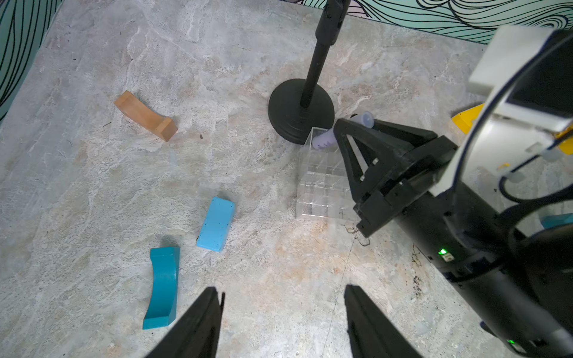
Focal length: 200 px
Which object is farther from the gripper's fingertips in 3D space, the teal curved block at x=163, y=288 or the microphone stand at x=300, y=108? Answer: the microphone stand
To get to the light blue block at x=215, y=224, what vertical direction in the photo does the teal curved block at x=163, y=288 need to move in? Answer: up
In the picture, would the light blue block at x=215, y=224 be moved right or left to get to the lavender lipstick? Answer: right
